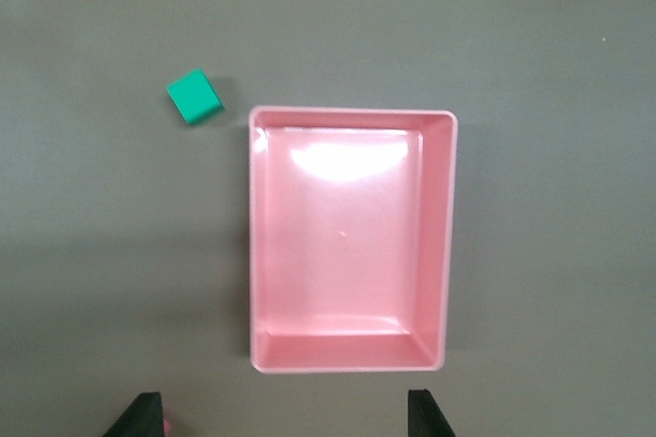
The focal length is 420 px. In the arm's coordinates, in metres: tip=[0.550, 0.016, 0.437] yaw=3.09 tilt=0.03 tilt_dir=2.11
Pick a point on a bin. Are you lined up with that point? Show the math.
Bin: at (440, 232)
Where the gripper would land: (296, 242)
Gap right in the picture ~ 0.184 m
Gap up in the picture ~ 0.019 m
Picture right, in the arm's axes = (cos(yaw), sin(yaw)) = (cos(3.09), sin(3.09)) = (-0.999, 0.052)
Picture up, in the arm's axes = (-sin(yaw), cos(yaw)) = (-0.052, -0.999)
Move = gap right * picture right + gap up * picture up = 0.184 * (-0.999, 0.052) + 0.019 * (-0.052, -0.999) = (-0.185, -0.009) m
New position = tip + move = (0.550, 0.016) + (-0.185, -0.009) = (0.365, 0.007) m
Distance to move = sqrt((-0.185)**2 + (-0.009)**2) = 0.185 m
Lined up (within 0.02 m)? 0.185 >= 0.02, so no
